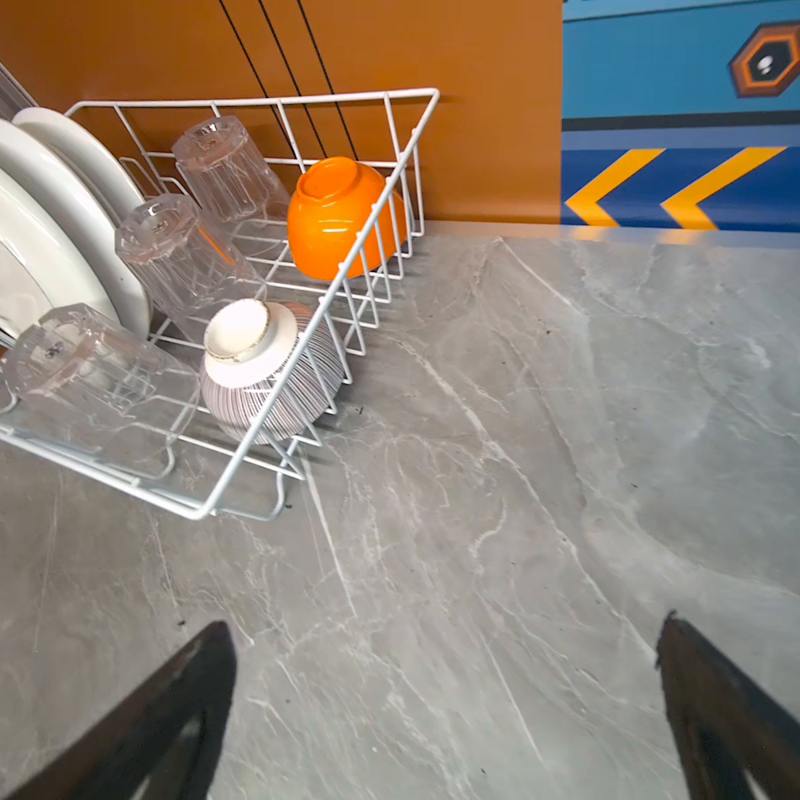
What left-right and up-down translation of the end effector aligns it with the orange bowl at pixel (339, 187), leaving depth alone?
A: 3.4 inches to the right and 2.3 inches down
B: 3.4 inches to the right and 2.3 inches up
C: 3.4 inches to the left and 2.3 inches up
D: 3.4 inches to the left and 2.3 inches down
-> C
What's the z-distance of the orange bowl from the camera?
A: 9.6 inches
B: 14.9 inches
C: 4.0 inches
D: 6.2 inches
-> B
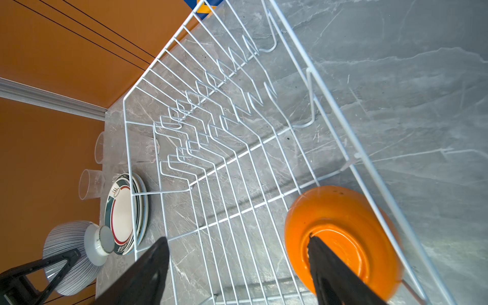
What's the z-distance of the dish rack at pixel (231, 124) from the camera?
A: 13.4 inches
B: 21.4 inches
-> A
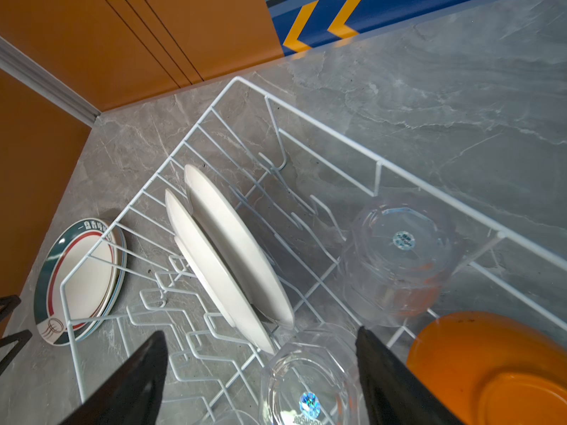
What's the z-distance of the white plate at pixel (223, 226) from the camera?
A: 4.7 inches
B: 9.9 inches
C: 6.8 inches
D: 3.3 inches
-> C
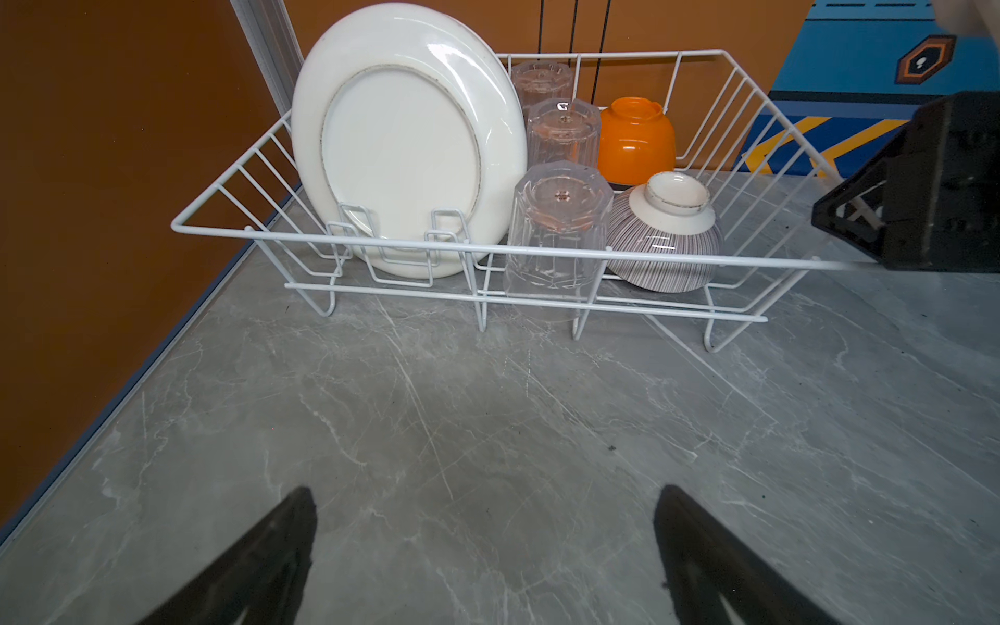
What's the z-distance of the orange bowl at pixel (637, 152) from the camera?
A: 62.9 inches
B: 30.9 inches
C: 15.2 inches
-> C
